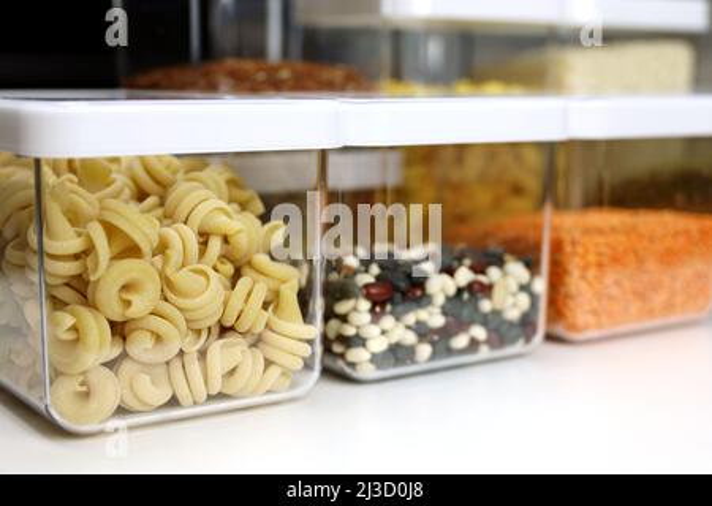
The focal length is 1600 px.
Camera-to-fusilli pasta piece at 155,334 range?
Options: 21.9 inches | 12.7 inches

21.9 inches

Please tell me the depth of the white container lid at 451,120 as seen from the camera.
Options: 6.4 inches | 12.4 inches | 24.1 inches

24.1 inches

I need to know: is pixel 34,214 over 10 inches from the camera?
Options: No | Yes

Yes

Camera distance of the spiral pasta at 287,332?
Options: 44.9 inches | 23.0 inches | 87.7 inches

23.0 inches

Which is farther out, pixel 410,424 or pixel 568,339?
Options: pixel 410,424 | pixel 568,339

pixel 568,339

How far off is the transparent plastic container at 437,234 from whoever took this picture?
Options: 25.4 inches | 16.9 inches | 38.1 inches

25.4 inches

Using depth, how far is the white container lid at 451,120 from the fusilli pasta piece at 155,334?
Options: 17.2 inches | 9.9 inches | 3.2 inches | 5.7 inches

5.7 inches

